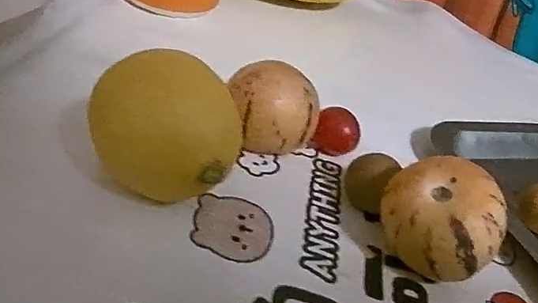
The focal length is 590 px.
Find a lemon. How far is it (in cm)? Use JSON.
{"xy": [163, 121], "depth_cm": 20.2}
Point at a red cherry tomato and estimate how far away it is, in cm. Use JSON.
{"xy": [339, 128], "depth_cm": 27.9}
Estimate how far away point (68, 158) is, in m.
0.238
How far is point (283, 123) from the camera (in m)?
0.259
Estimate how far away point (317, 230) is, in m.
0.238
